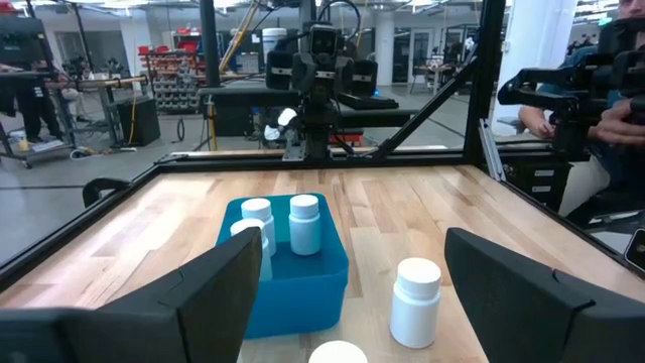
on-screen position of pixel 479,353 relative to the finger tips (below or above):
Below
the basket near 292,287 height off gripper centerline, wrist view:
Down 13 cm
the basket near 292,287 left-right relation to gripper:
Left
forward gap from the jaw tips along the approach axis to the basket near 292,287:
14 cm
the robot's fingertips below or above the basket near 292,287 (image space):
Above
